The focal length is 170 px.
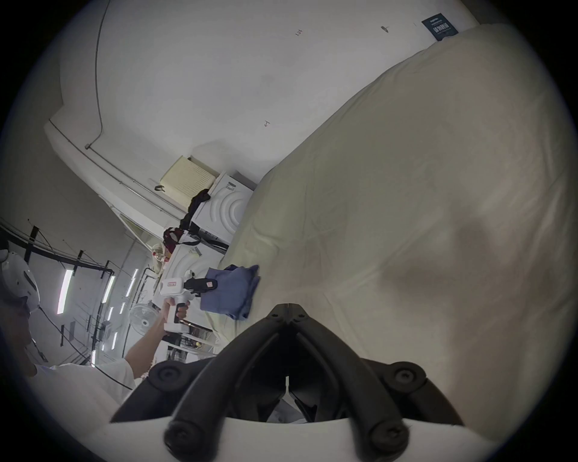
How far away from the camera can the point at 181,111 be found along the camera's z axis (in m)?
1.024

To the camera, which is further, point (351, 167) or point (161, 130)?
point (161, 130)

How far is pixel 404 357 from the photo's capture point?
0.108m

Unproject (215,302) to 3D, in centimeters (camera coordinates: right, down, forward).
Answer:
(-24.5, 23.9, 50.8)

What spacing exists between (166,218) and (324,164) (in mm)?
2013

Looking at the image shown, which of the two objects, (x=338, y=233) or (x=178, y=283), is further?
(x=178, y=283)

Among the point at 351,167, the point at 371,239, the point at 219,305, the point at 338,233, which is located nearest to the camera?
the point at 371,239

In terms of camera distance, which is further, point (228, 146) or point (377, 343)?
point (228, 146)

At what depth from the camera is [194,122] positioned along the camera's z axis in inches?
44.08

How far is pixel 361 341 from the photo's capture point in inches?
6.38

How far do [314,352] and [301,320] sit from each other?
24mm

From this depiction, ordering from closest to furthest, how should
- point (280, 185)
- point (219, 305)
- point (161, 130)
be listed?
1. point (219, 305)
2. point (280, 185)
3. point (161, 130)

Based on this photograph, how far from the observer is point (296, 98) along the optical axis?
833 millimetres

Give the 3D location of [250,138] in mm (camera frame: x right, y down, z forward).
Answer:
(-298, -721, 1179)

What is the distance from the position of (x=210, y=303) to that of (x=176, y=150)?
1727 millimetres

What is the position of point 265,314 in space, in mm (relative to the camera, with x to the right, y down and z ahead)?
(-52, 186, 353)

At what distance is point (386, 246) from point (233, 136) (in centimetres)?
139.3

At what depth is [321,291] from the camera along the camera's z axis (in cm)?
25.9

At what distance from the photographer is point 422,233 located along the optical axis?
0.164 m

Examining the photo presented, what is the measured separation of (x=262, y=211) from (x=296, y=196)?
323mm

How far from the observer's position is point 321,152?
58.5 centimetres

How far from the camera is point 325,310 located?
9.16 inches

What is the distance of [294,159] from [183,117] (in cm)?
113.3
